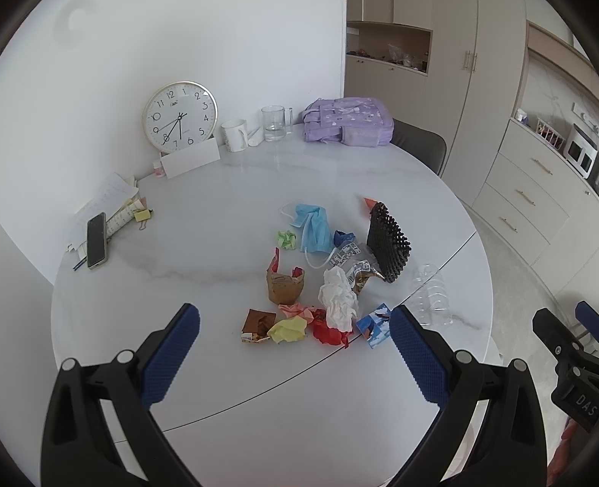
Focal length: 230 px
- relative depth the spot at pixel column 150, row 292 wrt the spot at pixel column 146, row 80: -7 cm.
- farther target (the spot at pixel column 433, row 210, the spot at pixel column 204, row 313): The spot at pixel column 433, row 210.
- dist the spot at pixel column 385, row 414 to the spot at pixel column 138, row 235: 66 cm.
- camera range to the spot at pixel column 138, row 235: 51 cm.
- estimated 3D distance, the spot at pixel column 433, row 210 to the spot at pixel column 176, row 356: 65 cm.
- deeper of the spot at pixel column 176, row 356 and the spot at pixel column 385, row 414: The spot at pixel column 385, row 414.
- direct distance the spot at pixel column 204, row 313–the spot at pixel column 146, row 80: 72 cm.
